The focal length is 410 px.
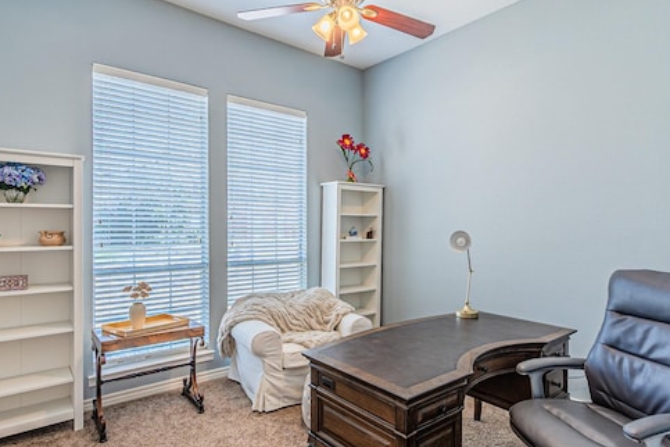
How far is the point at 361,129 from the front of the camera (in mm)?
4685

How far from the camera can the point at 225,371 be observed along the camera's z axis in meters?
3.67

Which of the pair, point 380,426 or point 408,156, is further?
point 408,156

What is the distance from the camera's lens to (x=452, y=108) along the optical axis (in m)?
3.74

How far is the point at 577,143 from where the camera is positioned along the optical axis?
9.36 feet

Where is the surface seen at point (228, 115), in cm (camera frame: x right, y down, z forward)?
(-94, -95, 374)

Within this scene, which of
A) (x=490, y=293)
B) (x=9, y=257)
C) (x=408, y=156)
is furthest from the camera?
(x=408, y=156)

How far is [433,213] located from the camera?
154 inches

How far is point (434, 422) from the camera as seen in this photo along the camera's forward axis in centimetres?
148

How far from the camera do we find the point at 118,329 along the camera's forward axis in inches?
109

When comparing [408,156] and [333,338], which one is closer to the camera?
[333,338]

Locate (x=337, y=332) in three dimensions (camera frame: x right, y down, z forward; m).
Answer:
(0.03, 0.90, 3.32)

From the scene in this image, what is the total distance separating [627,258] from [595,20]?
165 cm

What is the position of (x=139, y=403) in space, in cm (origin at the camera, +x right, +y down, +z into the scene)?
(-148, 137, 314)

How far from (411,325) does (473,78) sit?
2332 mm

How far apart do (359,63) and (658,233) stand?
10.6ft

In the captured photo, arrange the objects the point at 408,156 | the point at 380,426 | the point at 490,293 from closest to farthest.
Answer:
the point at 380,426 → the point at 490,293 → the point at 408,156

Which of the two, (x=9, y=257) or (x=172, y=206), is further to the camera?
(x=172, y=206)

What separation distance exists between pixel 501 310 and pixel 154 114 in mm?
3235

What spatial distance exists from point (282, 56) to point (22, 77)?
207 cm

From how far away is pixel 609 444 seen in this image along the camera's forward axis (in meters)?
1.46

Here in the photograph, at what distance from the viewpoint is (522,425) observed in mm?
1657

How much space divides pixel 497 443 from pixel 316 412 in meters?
1.38
